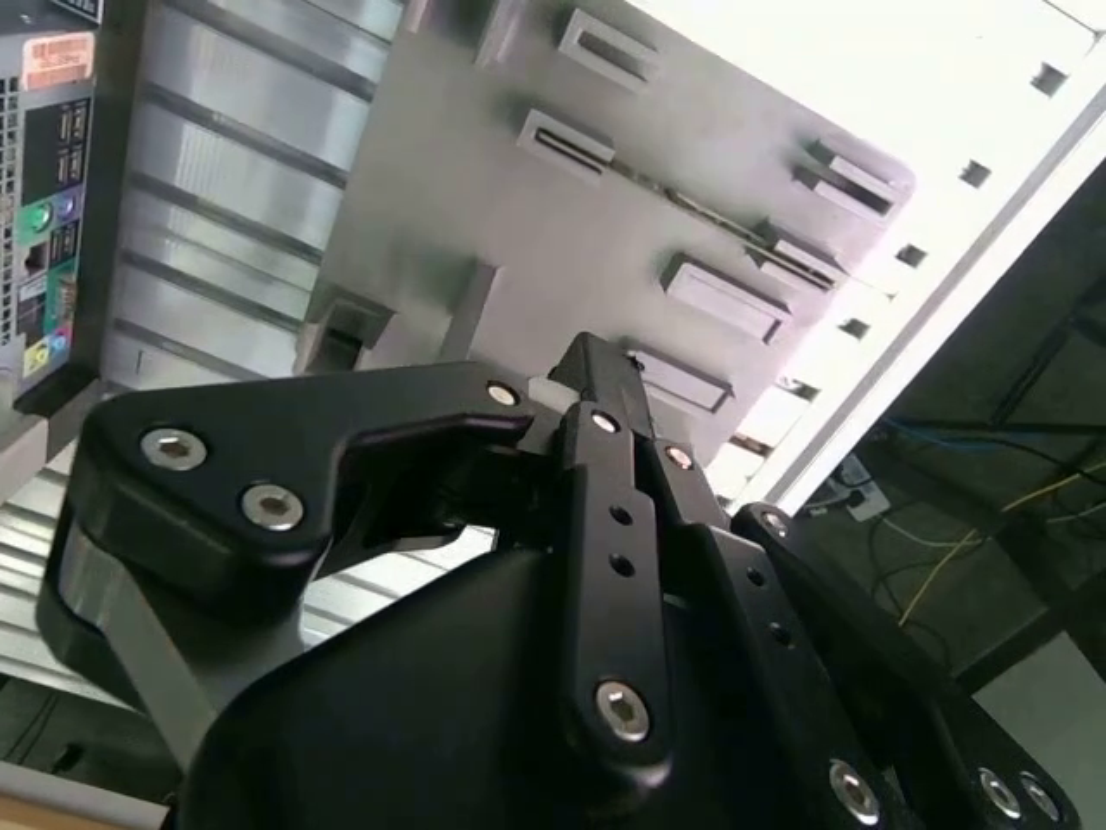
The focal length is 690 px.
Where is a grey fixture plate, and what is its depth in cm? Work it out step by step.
Pixel: (446, 194)
Endpoints: (376, 100), (796, 347)
Apparent span = √((796 - 376)² + (347 - 100)²) = 487 px
Real span ≈ 21.5 cm
Distance = focal length × real span / apparent span = 690 × 21.5 / 487 = 30.5 cm
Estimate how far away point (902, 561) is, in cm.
147.1
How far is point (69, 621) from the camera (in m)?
0.080
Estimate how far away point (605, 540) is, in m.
0.089
